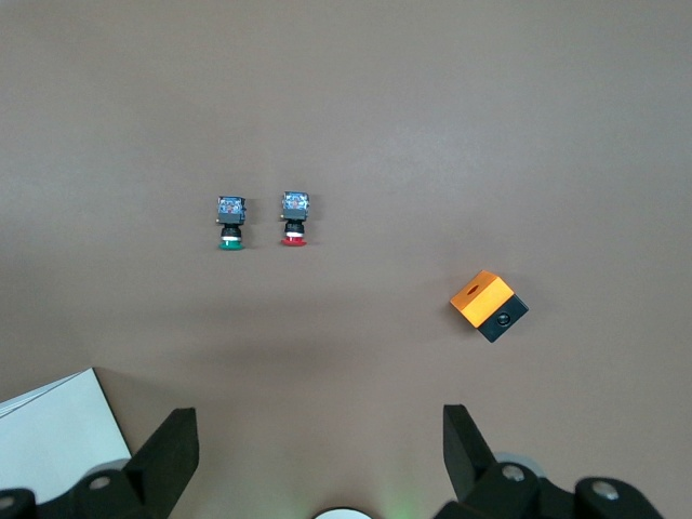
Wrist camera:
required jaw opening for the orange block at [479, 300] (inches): 3
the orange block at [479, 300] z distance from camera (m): 0.58
